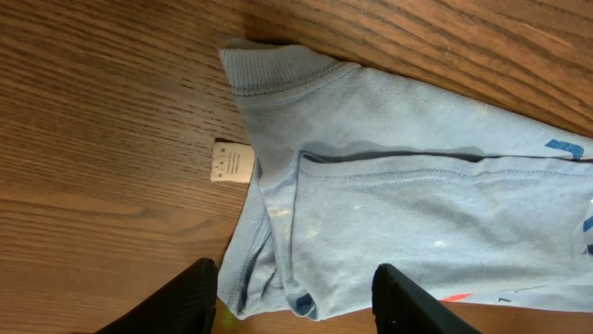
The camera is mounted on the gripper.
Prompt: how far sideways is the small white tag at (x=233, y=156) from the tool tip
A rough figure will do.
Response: left: 3cm

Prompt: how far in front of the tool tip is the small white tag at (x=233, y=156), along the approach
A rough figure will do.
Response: 8cm

